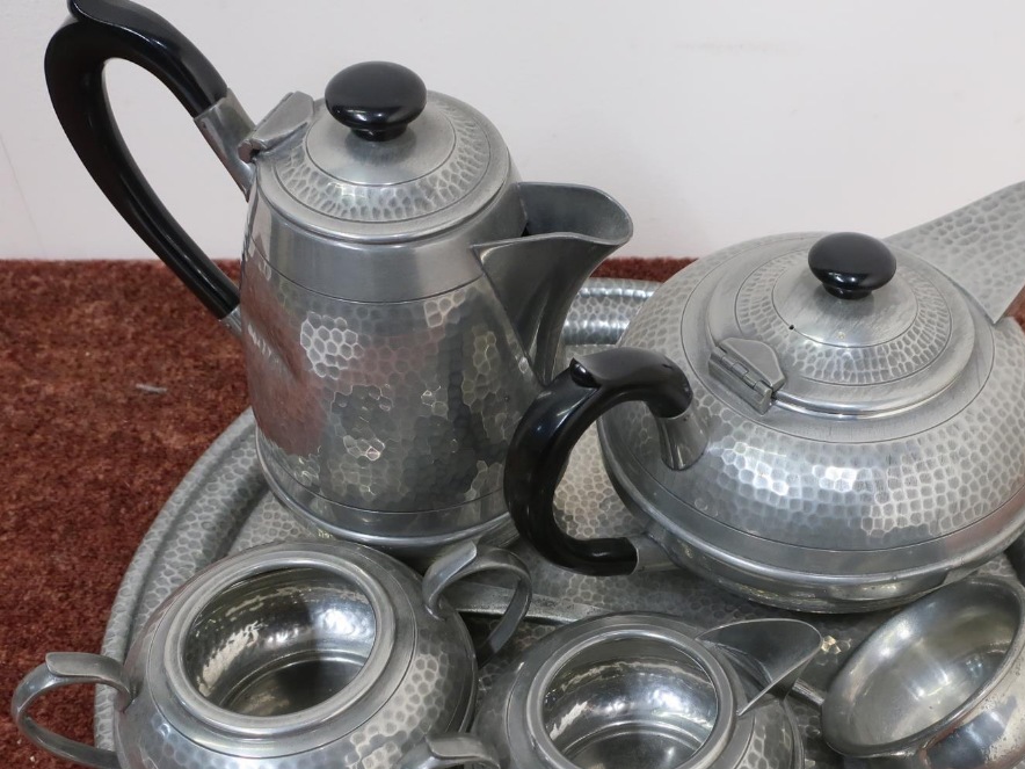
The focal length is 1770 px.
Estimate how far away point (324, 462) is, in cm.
68.4
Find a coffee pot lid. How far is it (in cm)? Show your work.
Location: (386, 159)
Edge pixels: (270, 164), (507, 152)
Span in the image = sqrt((507 - 270)^2 + (164 - 152)^2) = 237 px
Real span ≈ 8.3 cm
Depth = focal length * real span / span in the image = 1770 * 8.3 / 237 = 62.0 cm
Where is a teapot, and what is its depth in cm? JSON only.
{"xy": [815, 413], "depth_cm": 64.2}
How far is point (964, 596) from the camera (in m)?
0.708
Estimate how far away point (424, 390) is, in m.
0.651
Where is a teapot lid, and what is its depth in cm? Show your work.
Location: (827, 327)
Edge pixels: (681, 325), (973, 332)
Span in the image = sqrt((973 - 681)^2 + (332 - 325)^2) = 292 px
Real span ≈ 10.7 cm
Depth = focal length * real span / span in the image = 1770 * 10.7 / 292 = 64.9 cm
